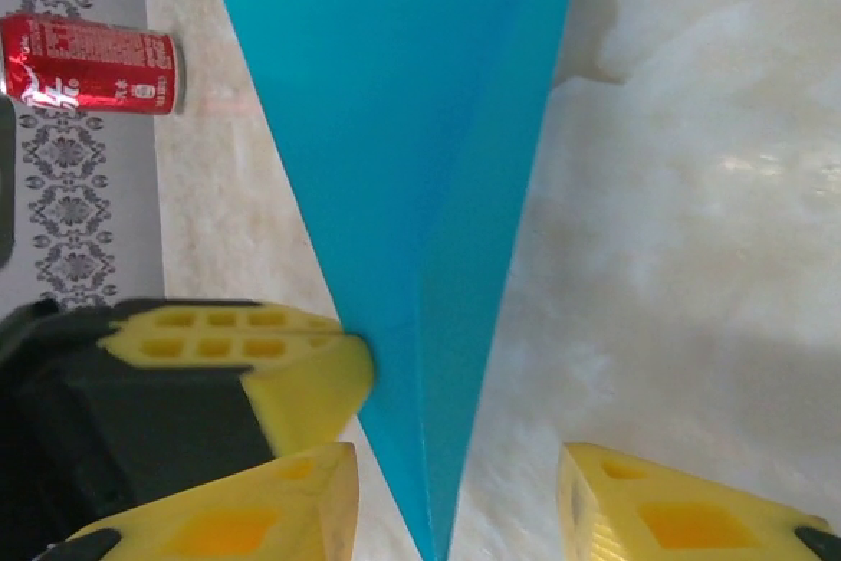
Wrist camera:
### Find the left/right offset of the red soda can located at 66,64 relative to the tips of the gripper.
left by 27.3 centimeters

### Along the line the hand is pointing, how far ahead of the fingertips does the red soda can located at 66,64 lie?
34.7 centimeters

